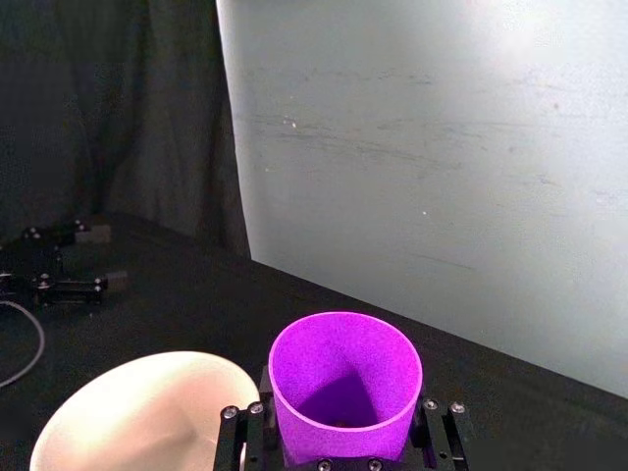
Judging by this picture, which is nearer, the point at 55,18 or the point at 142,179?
the point at 55,18

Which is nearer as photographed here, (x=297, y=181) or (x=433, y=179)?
(x=433, y=179)

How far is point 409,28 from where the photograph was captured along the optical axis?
25.82 inches

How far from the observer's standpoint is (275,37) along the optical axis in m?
0.820

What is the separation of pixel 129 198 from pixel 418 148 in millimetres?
642

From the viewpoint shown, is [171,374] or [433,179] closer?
[171,374]

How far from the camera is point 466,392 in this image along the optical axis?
36.7 centimetres

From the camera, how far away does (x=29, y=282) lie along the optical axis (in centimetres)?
34.5

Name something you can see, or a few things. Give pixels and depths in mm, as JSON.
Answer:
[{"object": "bowl", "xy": [138, 415], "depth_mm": 295}, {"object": "cup", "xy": [343, 386], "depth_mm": 164}]

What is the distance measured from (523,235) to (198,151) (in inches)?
27.06

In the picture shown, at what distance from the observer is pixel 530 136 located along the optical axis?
1.957 ft

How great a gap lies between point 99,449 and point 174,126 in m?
0.728

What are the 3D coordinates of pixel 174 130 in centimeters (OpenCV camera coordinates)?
(-31.1, -23.5, 86.3)

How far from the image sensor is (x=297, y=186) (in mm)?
900

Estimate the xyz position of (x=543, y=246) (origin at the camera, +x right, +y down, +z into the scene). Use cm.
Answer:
(37.9, 1.8, 63.3)

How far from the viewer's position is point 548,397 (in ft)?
1.190

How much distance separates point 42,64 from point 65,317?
1.684 feet

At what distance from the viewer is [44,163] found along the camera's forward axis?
2.463 ft
